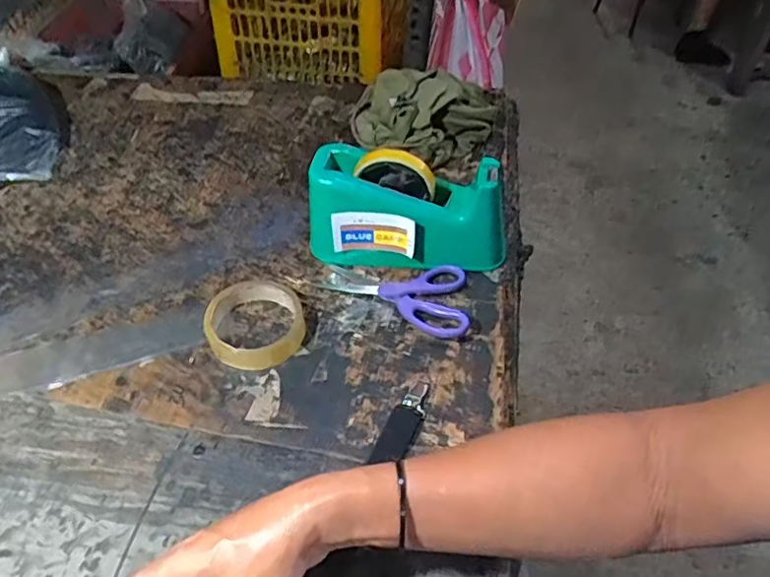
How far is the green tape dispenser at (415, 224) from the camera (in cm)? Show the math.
Opposite edges: (309, 202), (504, 212)
True size ≈ 19.8 cm
Apparent size = sqrt((504 - 309)^2 + (212 - 202)^2) = 195 px
Focal length ≈ 600 px
Depth = focal length * true size / apparent size = 600 * 19.8 / 195 = 60.9 cm
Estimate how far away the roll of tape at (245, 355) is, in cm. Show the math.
Opposite edges: (203, 325), (306, 325)
True size ≈ 9.9 cm
Apparent size = 306 - 203 = 103 px
Depth = focal length * true size / apparent size = 600 * 9.9 / 103 = 57.7 cm
